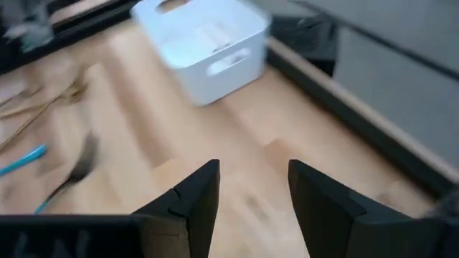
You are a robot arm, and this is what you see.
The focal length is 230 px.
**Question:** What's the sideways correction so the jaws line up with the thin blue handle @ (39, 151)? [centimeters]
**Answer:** left 28.2

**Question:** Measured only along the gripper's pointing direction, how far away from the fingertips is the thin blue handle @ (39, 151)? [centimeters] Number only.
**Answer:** 19.4

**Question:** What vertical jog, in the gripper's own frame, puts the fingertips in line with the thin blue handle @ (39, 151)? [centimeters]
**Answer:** down 8.6

